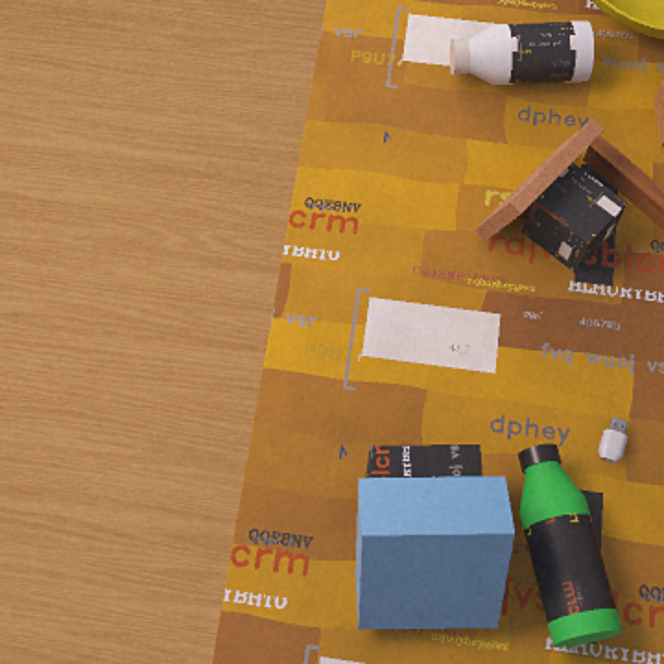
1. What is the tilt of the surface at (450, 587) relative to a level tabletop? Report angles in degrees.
67 degrees.
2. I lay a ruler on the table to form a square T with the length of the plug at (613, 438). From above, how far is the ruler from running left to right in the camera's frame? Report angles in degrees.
18 degrees.
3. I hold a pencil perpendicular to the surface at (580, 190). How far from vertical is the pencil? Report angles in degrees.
0 degrees.
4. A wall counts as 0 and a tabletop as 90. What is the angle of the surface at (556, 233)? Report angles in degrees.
1 degree.
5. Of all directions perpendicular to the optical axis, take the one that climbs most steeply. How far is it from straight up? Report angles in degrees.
66 degrees.
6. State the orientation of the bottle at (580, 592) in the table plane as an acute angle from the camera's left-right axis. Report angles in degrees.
79 degrees.
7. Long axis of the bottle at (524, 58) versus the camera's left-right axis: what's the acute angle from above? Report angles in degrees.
3 degrees.
